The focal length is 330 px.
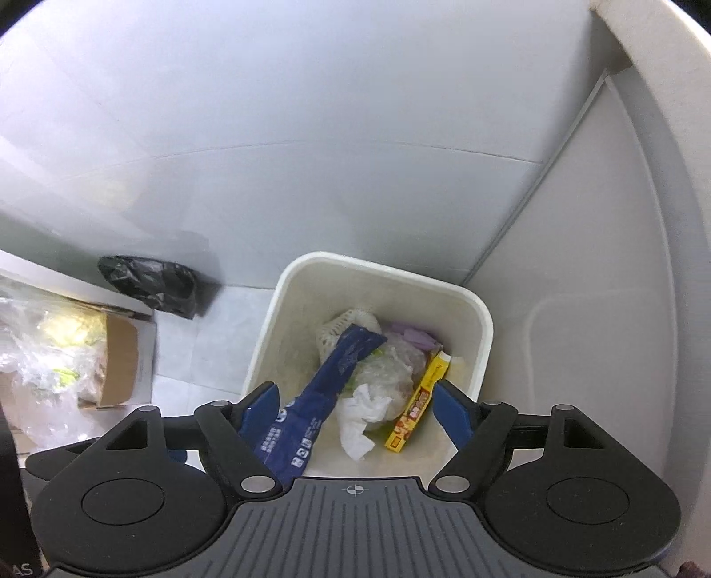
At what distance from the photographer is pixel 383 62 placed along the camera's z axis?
14.1 centimetres

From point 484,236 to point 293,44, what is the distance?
269 mm

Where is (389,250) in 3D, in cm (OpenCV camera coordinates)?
(4.1, -7.0, 40.8)

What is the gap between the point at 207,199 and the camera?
315 millimetres

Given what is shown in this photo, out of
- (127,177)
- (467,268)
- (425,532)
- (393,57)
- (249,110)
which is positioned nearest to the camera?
(425,532)

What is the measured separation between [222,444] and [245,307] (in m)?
0.727

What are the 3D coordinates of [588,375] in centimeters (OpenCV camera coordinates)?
(13.5, 4.0, 15.5)

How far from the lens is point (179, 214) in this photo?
35.5 centimetres

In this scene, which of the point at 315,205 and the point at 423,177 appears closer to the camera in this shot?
the point at 423,177

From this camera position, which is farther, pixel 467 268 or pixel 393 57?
pixel 467 268

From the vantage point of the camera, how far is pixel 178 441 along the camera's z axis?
2.87 inches

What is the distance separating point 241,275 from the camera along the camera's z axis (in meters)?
0.645

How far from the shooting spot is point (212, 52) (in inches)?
5.18

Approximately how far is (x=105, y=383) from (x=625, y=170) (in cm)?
88.2

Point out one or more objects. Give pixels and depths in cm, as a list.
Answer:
- cream waste bin (487,329): 26.7 cm
- black rubbish bag (151,280): 59.5 cm
- cardboard box (120,356): 63.8 cm
- yellow box (418,405): 37.6 cm
- long blue wrapper (320,396): 30.1 cm

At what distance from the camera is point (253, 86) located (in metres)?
0.163

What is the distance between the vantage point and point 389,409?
0.361 metres

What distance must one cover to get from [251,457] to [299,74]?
0.187m
